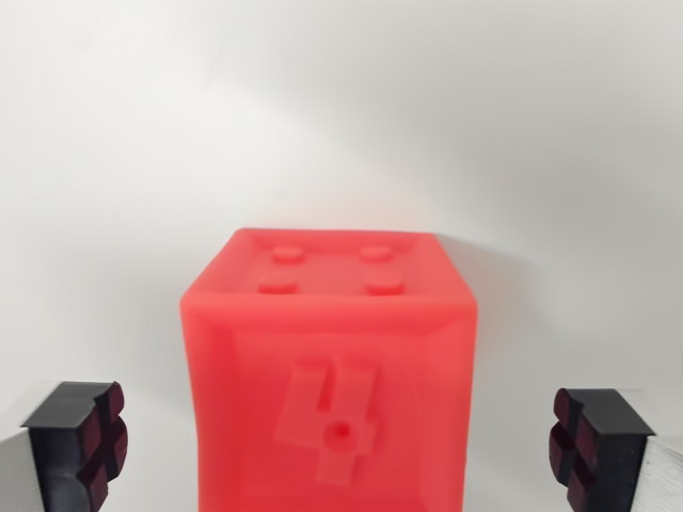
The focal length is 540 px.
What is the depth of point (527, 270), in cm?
15.0
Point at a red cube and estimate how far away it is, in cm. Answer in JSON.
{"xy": [331, 338], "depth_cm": 10.1}
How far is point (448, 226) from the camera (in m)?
0.15
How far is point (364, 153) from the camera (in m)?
0.14
